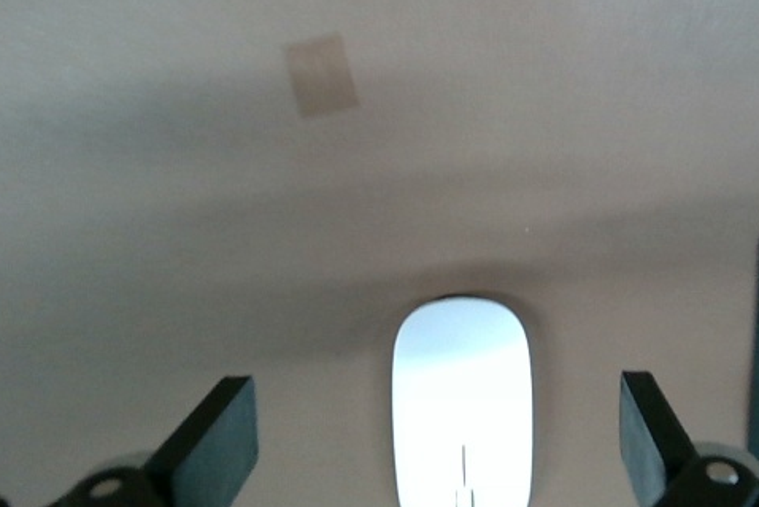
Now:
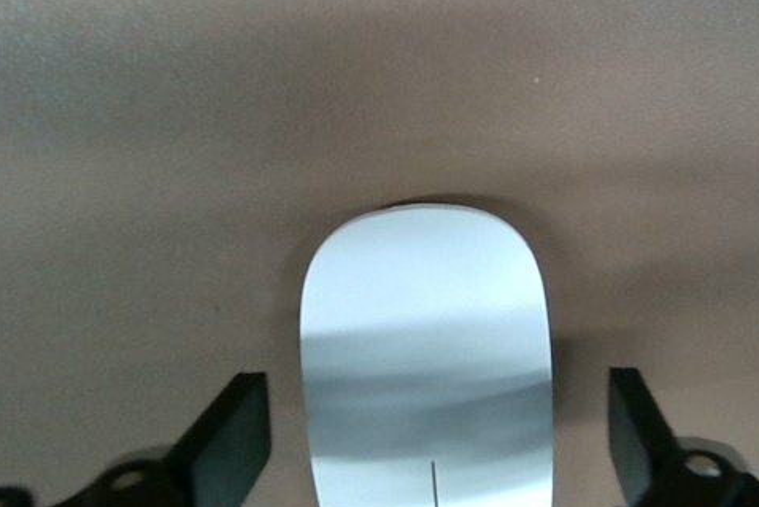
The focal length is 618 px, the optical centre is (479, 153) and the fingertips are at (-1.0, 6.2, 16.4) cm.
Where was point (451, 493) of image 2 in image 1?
[473, 468]
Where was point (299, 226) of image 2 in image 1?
[388, 307]
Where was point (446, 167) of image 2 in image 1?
[474, 272]
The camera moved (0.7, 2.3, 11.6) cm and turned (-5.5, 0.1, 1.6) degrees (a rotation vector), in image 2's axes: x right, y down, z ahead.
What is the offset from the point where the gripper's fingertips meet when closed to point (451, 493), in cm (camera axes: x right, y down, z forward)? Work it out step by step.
Same point in image 1: (473, 468)
Lens distortion: small
With the camera's turn undone = (473, 468) rotated by (5.5, -0.1, -1.6) degrees = (480, 397)
Disparity in y = 397 - 493 = -96 px
Pixels from centre = 397 - 153 = 244 px
Depth = (focal length × move down - pixels from centre × move ahead) / disparity = (618 × 2.3 - 244 × 11.6) / (-96) = (1421.4 - 2830.4) / (-96) = -1409 / (-96) = 14.7 cm
Right of the camera = (x - centre x) × depth / focal length = (451 - 479) × 14.7 / 618 = -0.7 cm
Down from the camera = (y - centre y) × depth / focal length = (493 - 153) × 14.7 / 618 = 8.1 cm
Offset = (right, down, depth) - fingertips = (-0.7, 8.1, 14.7) - (-1.0, 6.2, 16.4) = (0.3, 1.9, -1.7) cm
If I closed now, would that point be between the fingertips? maybe
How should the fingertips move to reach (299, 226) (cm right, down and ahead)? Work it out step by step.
Same point in image 1: (388, 307)
Lens distortion: small
With the camera's turn undone = (388, 307) rotated by (5.5, -0.1, -1.6) degrees = (392, 248)
Disparity in x = 392 - 299 = 93 px
Pixels from centre = 392 - 479 = -87 px
Depth = (focal length × move right - pixels from centre × move ahead) / disparity = (618 × 0.7 - (-87) × 11.6) / 93 = (432.6 - (-1009.2)) / 93 = 1441.8 / 93 = 15.5 cm
Right of the camera = (x - centre x) × depth / focal length = (299 - 479) × 15.5 / 618 = -4.5 cm
Down from the camera = (y - centre y) × depth / focal length = (226 - 153) × 15.5 / 618 = 1.8 cm
Offset = (right, down, depth) - fingertips = (-4.5, 1.8, 15.5) - (-1.0, 6.2, 16.4) = (-3.5, -4.4, -0.9) cm
If I closed now, would that point be between the fingertips? no
